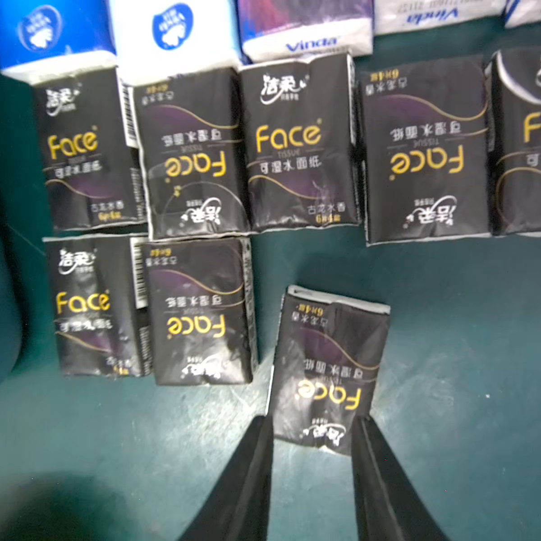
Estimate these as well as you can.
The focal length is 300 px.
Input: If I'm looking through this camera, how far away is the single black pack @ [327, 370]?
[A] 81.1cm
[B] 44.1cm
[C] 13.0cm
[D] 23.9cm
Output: C
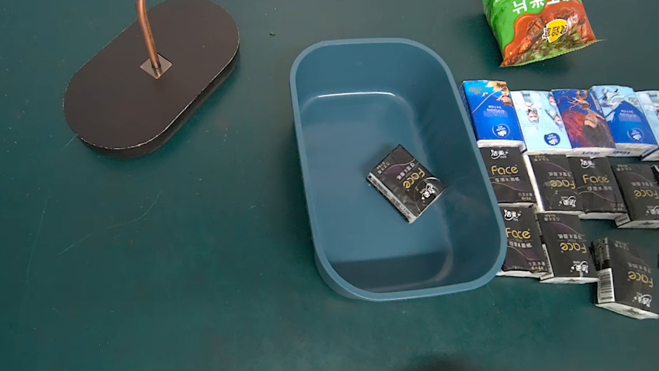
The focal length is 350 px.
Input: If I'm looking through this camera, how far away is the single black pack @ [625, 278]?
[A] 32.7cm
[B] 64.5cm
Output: A
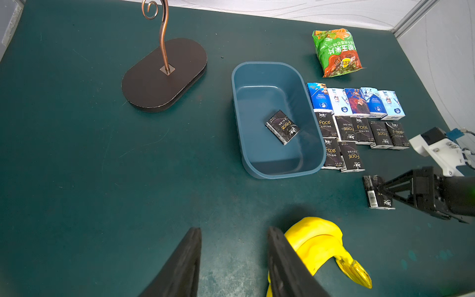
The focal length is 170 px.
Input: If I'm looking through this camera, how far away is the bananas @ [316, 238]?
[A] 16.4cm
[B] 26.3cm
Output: B
